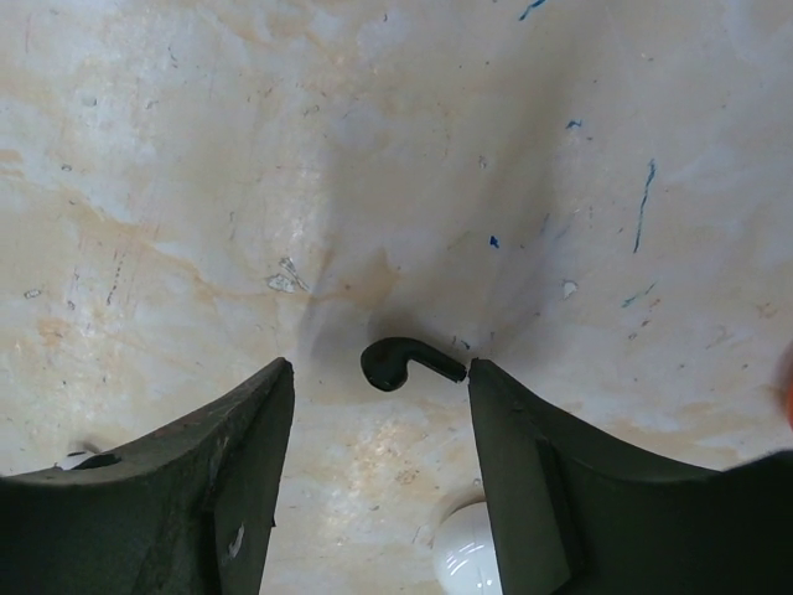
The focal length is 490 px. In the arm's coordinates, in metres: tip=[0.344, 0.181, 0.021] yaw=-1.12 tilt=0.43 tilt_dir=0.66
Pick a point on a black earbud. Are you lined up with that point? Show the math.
Black earbud: pixel (384, 360)
Spot straight below the gripper: (384, 367)
Gap right in the picture ≈ 0.000 m
Gap up in the picture ≈ 0.002 m
Picture right, in the arm's axes = (cos(yaw), sin(yaw)) = (cos(-1.12), sin(-1.12)) = (0.436, -0.900)
Picture up, in the arm's axes = (-sin(yaw), cos(yaw)) = (0.900, 0.436)
Move = gap right × picture right + gap up × picture up = 0.000 × (0.436, -0.900) + 0.002 × (0.900, 0.436) = (0.002, 0.001) m
New position = tip + move = (0.344, 0.181) + (0.002, 0.001) = (0.346, 0.182) m
Distance to move = √(0.002² + 0.001²) = 0.002 m
Lined up (within 0.02 m)? 0.002 < 0.02, so yes
